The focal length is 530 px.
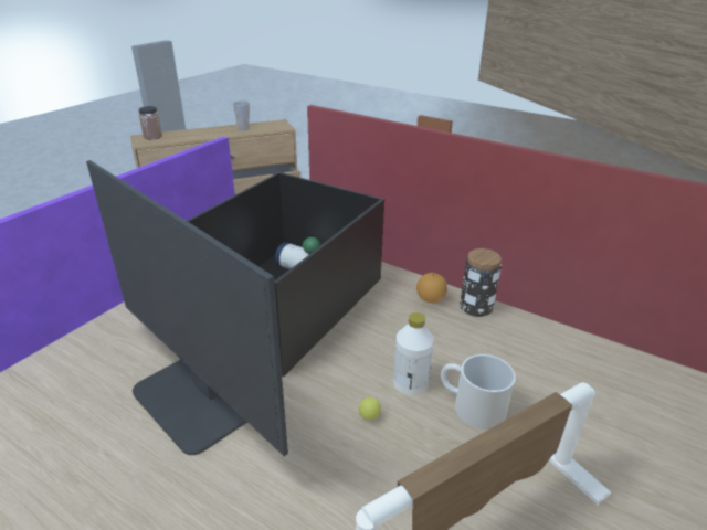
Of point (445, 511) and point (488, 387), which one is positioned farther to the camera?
point (488, 387)

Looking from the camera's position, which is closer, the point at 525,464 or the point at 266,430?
the point at 525,464

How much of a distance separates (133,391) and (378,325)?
50.8 cm

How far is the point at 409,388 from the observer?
3.189 feet

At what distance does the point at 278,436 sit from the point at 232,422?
0.593 ft

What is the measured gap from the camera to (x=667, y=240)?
1.198m

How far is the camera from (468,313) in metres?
1.182

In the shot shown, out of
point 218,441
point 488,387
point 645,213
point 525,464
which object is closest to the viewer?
point 525,464

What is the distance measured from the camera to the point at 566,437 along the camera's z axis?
0.815 metres

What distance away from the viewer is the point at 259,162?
7.600 feet

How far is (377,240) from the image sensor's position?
4.005 ft

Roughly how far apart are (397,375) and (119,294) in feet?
2.582

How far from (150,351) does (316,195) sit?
0.518 metres

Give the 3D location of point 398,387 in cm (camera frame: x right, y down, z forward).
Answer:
(8.4, 22.9, 98.7)

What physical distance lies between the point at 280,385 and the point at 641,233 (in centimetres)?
95.7

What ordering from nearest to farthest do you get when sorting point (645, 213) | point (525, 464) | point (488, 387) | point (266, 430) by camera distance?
point (525, 464) < point (266, 430) < point (488, 387) < point (645, 213)

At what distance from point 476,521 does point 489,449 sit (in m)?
0.178

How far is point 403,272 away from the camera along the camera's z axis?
1339mm

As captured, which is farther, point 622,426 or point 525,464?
point 622,426

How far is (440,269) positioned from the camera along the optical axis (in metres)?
1.589

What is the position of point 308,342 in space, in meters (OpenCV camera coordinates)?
(-0.091, 0.158, 1.067)

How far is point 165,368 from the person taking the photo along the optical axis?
1019 millimetres

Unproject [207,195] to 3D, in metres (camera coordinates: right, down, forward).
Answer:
(-0.419, -0.198, 1.504)
